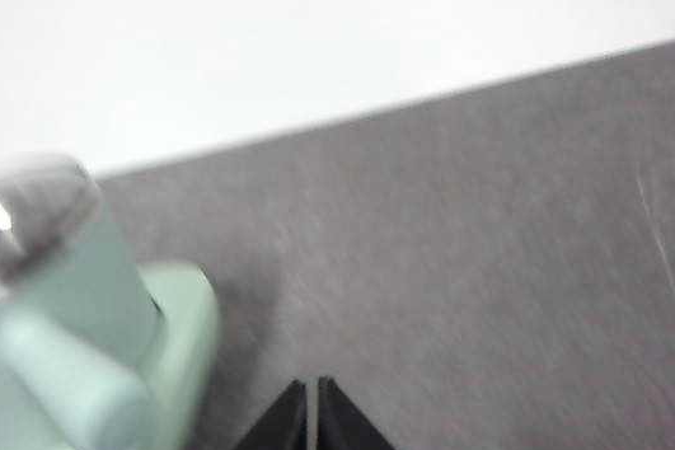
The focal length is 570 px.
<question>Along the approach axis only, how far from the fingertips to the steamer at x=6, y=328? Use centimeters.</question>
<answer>about 11.4 centimeters</answer>
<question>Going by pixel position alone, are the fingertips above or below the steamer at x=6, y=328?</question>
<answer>below</answer>
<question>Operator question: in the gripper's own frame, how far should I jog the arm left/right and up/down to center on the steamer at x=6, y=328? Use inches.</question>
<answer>left 5.1 inches / down 1.7 inches</answer>
